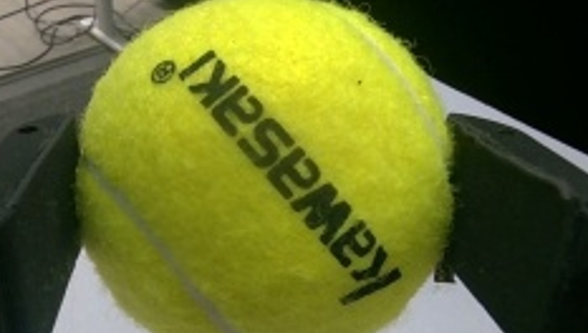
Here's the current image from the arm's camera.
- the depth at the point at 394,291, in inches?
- 3.9 in
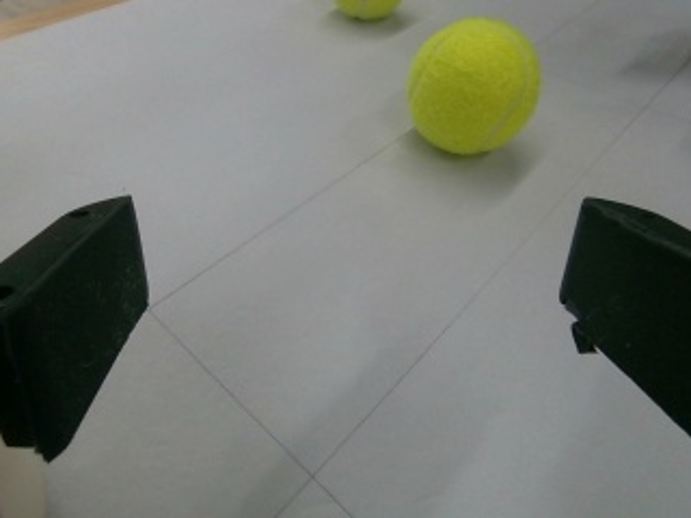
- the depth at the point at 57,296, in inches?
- 2.6 in
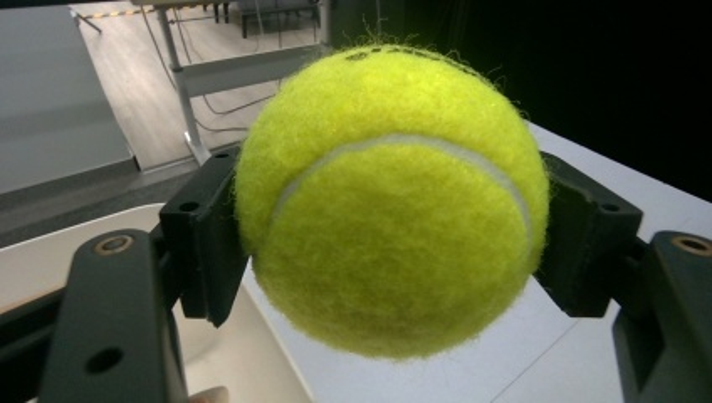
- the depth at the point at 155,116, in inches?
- 84.0 in
